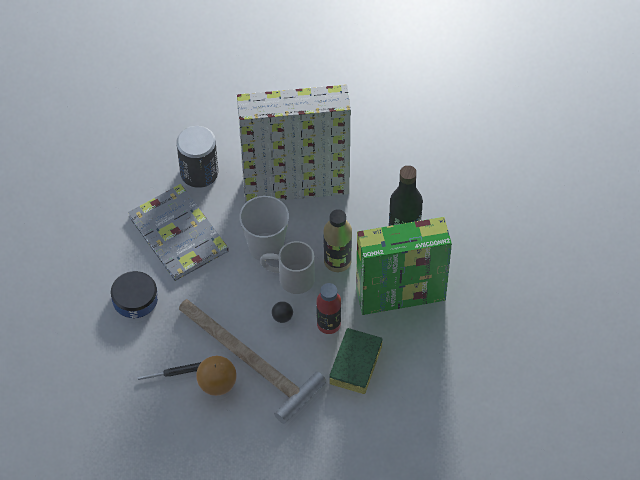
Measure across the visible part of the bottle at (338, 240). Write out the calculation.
Real size ~ 4.9 cm
Edges: (324, 240), (351, 240)
Size in pixels = 351 - 324 = 27 px
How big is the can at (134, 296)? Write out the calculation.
Real size ~ 8.8 cm
Edges: (134, 271), (134, 317)
Size in pixels = 317 - 271 = 46 px
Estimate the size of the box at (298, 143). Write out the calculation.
Real size ~ 19.9 cm
Edges: (241, 149), (349, 139)
Size in pixels = sqrt((349 - 241)**2 + (149 - 139)**2) = 108 px
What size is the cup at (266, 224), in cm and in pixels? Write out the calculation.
Real size ~ 10.9 cm
Edges: (258, 197), (275, 253)
Size in pixels = sqrt((275 - 258)**2 + (253 - 197)**2) = 59 px
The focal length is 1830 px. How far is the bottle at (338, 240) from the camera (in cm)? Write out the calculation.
Distance from the camera = focal length * real size / size in pixels = 1830 * 4.9 / 27 = 332.1 cm
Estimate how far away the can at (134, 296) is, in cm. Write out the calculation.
Distance from the camera = focal length * real size / size in pixels = 1830 * 8.8 / 46 = 350.1 cm
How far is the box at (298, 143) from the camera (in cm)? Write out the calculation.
Distance from the camera = focal length * real size / size in pixels = 1830 * 19.9 / 108 = 337.2 cm
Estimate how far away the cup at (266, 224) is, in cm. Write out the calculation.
Distance from the camera = focal length * real size / size in pixels = 1830 * 10.9 / 59 = 338.1 cm
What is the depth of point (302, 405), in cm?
325.0
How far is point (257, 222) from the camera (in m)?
3.423
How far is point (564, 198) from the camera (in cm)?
349.5
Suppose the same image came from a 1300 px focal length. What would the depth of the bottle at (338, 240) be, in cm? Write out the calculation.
Distance from the camera = focal length * real size / size in pixels = 1300 * 4.9 / 27 = 235.9 cm
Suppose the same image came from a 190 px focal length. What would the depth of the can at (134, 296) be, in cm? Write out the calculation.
Distance from the camera = focal length * real size / size in pixels = 190 * 8.8 / 46 = 36.3 cm
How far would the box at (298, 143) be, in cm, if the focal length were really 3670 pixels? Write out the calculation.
Distance from the camera = focal length * real size / size in pixels = 3670 * 19.9 / 108 = 676.2 cm
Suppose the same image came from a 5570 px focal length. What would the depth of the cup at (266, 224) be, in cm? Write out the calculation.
Distance from the camera = focal length * real size / size in pixels = 5570 * 10.9 / 59 = 1029.0 cm
